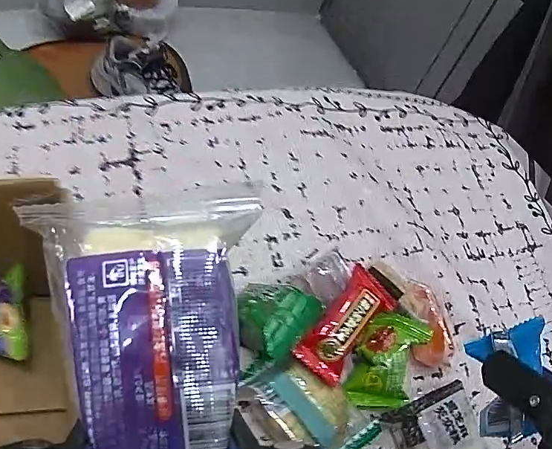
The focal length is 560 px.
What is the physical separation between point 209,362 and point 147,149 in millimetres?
266

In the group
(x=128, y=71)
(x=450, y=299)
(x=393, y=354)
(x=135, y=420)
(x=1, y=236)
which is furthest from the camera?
(x=128, y=71)

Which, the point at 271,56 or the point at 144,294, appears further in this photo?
the point at 271,56

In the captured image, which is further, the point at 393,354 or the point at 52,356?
the point at 393,354

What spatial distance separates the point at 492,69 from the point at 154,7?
0.79 meters

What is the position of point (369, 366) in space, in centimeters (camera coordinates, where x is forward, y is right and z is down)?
(31.3, 5.6, 8.1)

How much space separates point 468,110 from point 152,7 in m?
0.76

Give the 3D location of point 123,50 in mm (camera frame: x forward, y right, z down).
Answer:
(998, -279, -341)

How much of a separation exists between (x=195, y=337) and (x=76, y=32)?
113.3cm

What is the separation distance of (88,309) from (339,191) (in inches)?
11.69

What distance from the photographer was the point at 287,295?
299 millimetres

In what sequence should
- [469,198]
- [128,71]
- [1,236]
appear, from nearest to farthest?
[1,236] < [469,198] < [128,71]

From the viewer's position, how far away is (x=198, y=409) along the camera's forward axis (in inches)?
4.76

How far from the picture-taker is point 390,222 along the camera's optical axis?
0.39m

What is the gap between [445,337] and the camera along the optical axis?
331mm

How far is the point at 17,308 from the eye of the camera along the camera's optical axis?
25.2 centimetres

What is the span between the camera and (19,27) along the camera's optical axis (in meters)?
1.11

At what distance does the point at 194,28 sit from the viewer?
4.267 ft

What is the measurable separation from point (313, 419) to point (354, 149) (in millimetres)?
231

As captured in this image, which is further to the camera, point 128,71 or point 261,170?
point 128,71

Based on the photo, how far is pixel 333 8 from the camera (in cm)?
148.1

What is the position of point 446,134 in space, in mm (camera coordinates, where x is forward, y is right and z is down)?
(478, 156, -82)

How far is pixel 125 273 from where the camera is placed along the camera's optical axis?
123 millimetres
